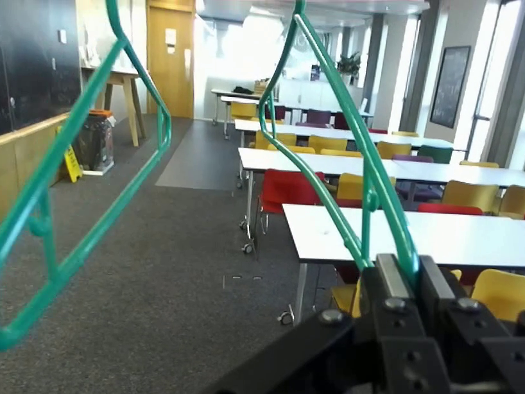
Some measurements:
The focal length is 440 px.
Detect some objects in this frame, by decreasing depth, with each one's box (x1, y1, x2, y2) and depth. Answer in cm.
1. green potted plant: [336, 52, 361, 85], 701.5 cm
2. wooden door: [148, 2, 194, 118], 682.7 cm
3. framed photo poster: [429, 46, 471, 128], 644.5 cm
4. green chair: [417, 145, 453, 164], 502.7 cm
5. yellow wet floor sign: [56, 126, 83, 183], 475.2 cm
6. yellow chair: [376, 142, 412, 160], 471.7 cm
7. yellow chair: [308, 135, 347, 153], 468.7 cm
8. purple chair: [392, 155, 442, 202], 404.1 cm
9. yellow chair: [441, 180, 499, 212], 342.4 cm

